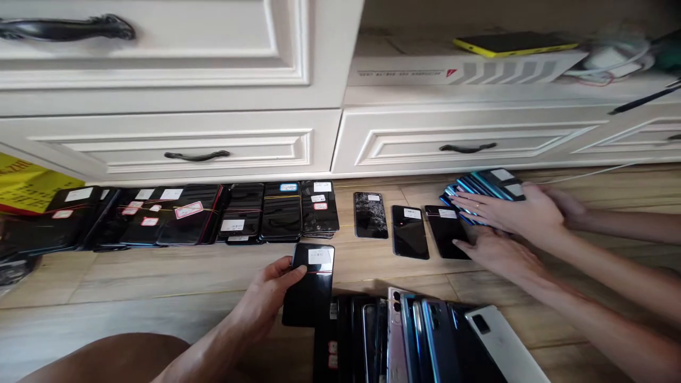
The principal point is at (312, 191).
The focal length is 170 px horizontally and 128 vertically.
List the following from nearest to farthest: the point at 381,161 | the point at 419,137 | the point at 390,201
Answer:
the point at 419,137
the point at 381,161
the point at 390,201

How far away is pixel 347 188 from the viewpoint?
0.481m

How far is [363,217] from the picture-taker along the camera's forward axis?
42.1 centimetres

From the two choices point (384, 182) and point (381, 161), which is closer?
point (381, 161)

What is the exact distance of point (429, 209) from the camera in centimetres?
44.1

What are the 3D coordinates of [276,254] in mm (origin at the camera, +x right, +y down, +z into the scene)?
(-83, 191, 381)

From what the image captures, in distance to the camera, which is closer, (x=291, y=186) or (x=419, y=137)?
(x=419, y=137)

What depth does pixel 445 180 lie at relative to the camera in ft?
1.657

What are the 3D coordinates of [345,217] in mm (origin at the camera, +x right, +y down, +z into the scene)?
(83, 87, 424)

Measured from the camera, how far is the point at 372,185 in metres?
0.491

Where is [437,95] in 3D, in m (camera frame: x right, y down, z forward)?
(0.194, -0.199, 0.258)

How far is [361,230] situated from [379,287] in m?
0.151

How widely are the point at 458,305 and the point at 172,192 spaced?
0.647 metres

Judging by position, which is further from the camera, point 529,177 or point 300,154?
point 529,177

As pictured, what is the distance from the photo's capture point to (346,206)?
44.4 cm

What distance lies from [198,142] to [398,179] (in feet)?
1.669

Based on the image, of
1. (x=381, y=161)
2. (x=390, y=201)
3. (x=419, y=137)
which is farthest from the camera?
(x=390, y=201)

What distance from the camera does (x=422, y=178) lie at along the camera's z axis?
1.662 feet

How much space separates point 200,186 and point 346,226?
35.5 centimetres

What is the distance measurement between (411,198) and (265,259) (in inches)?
17.09

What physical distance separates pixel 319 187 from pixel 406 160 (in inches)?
7.87

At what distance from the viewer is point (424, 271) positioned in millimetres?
359

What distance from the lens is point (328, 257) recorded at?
30.1 cm
